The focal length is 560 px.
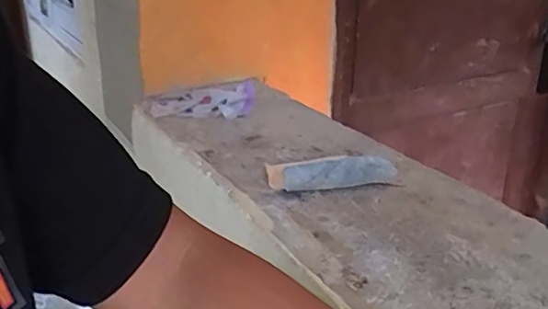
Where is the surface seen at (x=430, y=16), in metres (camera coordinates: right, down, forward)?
(0.368, -0.325, 1.303)

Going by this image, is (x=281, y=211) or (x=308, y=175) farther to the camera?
(x=308, y=175)

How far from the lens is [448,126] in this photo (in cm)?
141.6

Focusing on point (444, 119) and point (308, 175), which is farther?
point (444, 119)

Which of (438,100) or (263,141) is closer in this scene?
(263,141)

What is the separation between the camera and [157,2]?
0.835 meters

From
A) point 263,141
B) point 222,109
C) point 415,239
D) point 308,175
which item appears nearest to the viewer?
point 415,239

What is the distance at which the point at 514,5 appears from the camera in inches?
56.14

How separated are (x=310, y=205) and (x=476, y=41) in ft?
3.466

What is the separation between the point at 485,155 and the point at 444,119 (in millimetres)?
199

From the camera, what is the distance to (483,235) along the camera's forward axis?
1.537 feet

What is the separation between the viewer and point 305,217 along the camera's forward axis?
1.640ft

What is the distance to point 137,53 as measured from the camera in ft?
2.739

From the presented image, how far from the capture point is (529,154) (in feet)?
5.388

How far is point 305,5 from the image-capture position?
0.964 m

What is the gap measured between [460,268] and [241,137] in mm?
340

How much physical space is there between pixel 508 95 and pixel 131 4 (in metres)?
1.088

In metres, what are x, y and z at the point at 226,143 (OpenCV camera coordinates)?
(-0.058, -0.013, 0.674)

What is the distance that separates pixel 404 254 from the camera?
17.40 inches

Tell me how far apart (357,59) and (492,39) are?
1.397 ft

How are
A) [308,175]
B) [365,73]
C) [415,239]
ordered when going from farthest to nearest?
[365,73]
[308,175]
[415,239]

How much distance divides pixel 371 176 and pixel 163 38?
447mm

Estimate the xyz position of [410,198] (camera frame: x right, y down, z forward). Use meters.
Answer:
(0.130, 0.042, 0.527)
